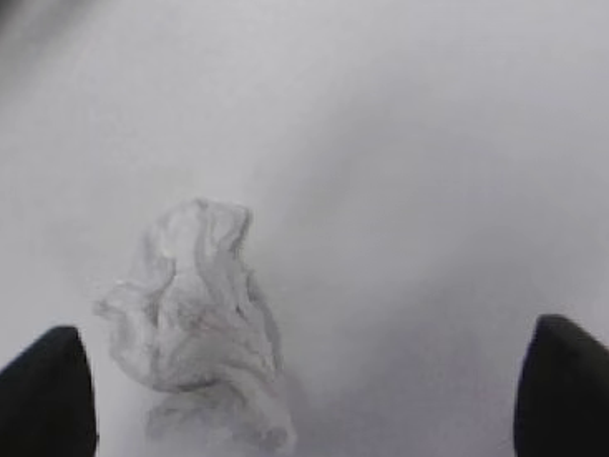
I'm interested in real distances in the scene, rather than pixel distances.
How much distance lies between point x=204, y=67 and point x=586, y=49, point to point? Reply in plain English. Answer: The real-world distance between point x=204, y=67 and point x=586, y=49 is approximately 3.0 inches.
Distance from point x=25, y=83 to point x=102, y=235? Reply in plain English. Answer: The Euclidean distance from point x=102, y=235 to point x=25, y=83 measures 1.4 inches.
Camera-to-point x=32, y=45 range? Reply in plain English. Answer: Point x=32, y=45 sits 6.7 inches from the camera.
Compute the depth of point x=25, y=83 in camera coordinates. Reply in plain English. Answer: In this image, the depth of point x=25, y=83 is roughly 6.7 inches.
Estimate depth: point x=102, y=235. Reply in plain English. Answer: As far as I can tell, point x=102, y=235 is 6.9 inches from the camera.
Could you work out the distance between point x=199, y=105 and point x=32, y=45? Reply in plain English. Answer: The direct distance between point x=199, y=105 and point x=32, y=45 works out to 1.4 inches.
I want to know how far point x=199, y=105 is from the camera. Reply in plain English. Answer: Point x=199, y=105 sits 6.6 inches from the camera.
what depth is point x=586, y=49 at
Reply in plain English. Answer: Relative to the camera, point x=586, y=49 sits at a depth of 6.2 inches.
